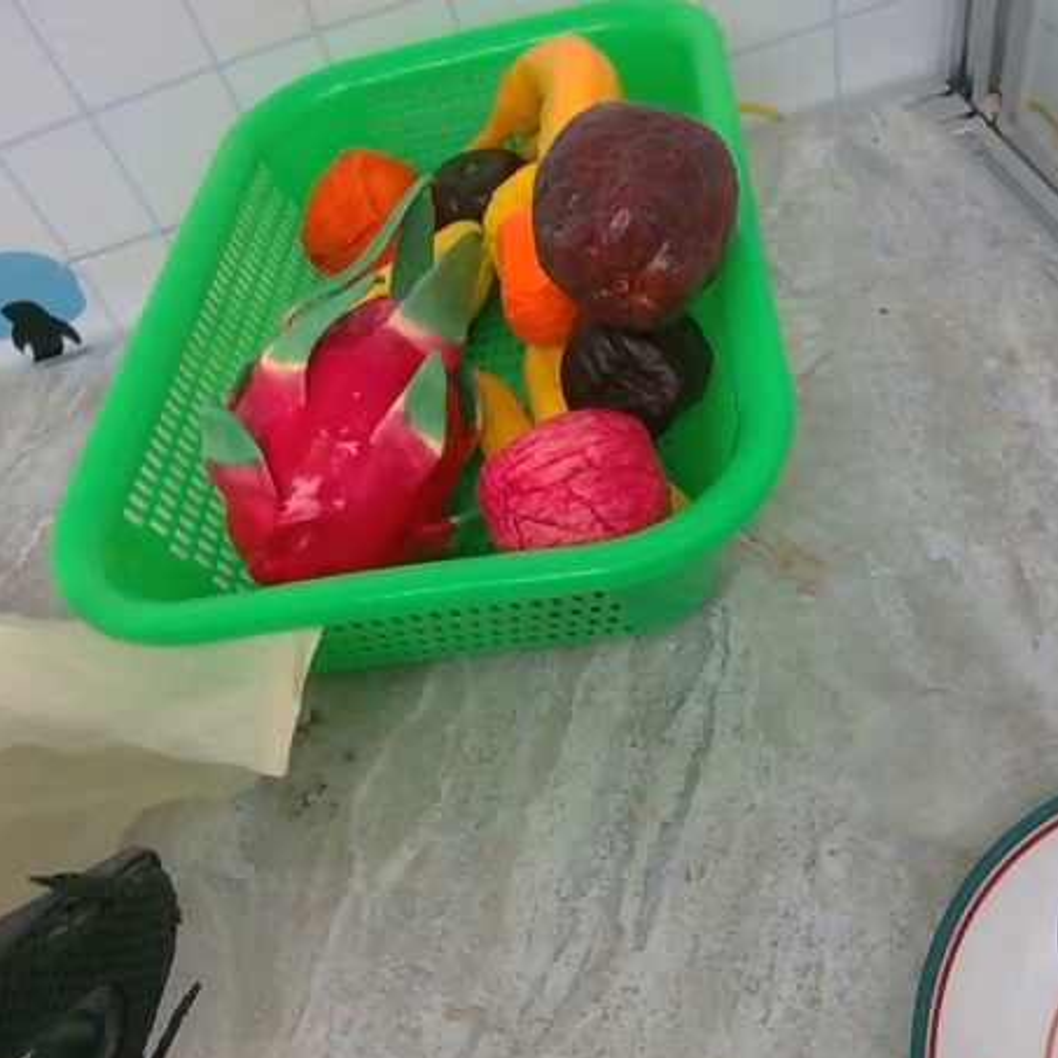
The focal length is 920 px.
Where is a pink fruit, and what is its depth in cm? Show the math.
Pixel: (582, 479)
Edge pixels: (482, 502), (657, 458)
Span in pixels = √((657 − 482)² + (502 − 458)²) = 180 px
Real span ≈ 6.1 cm
Distance from the camera = focal length × real span / span in pixels = 920 × 6.1 / 180 = 31.2 cm
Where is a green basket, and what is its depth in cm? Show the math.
Pixel: (148, 566)
Edge pixels: (114, 383), (772, 298)
Span in pixels = √((772 − 114)² + (383 − 298)²) = 663 px
Real span ≈ 26.4 cm
Distance from the camera = focal length × real span / span in pixels = 920 × 26.4 / 663 = 36.6 cm
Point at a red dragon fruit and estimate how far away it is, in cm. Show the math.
Pixel: (344, 437)
Edge pixels: (243, 377), (467, 386)
Span in pixels = √((467 − 243)² + (386 − 377)²) = 224 px
Real span ≈ 8.7 cm
Distance from the camera = focal length × real span / span in pixels = 920 × 8.7 / 224 = 35.7 cm
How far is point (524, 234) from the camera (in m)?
0.37
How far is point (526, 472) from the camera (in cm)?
30.3
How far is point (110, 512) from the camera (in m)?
0.34
